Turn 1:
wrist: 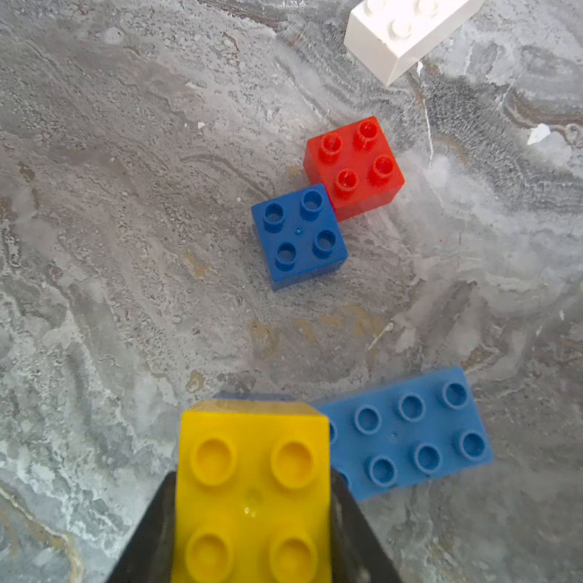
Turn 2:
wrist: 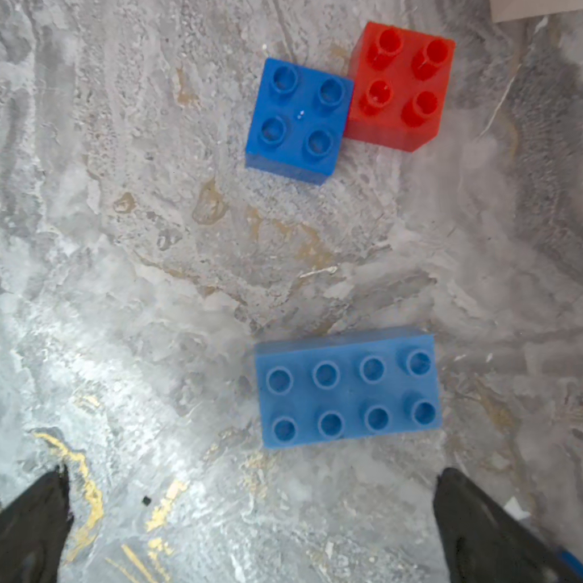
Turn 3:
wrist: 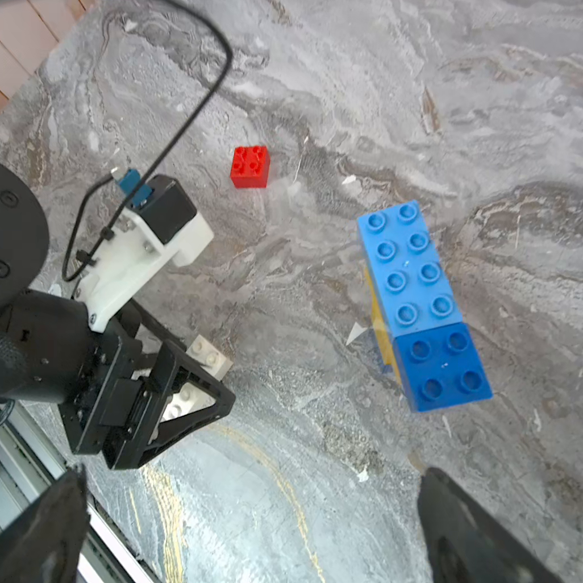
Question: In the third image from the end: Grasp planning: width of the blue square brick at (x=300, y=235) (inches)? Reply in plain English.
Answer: It's about 1.3 in across.

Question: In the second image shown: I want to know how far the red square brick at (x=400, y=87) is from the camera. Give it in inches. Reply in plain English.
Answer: Depth: 5.2 in.

